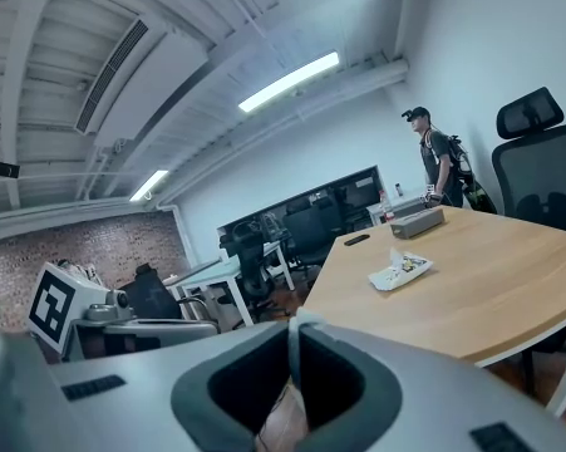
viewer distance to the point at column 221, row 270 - 1941 millimeters
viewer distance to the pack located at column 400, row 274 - 444 millimeters
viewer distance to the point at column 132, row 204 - 3669 millimeters
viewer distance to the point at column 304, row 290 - 2592 millimeters
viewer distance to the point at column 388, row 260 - 626 millimeters
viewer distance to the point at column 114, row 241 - 3255 millimeters
